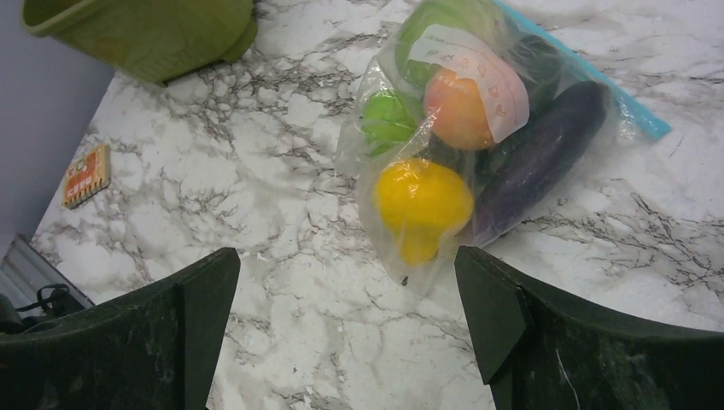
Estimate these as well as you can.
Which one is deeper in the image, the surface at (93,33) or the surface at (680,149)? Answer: surface at (93,33)
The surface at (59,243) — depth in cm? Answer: 60.8
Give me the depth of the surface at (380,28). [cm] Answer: 44.3
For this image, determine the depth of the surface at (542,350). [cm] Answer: 8.1
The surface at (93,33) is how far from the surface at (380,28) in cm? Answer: 35.5
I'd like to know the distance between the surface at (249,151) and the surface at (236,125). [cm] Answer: 5.2
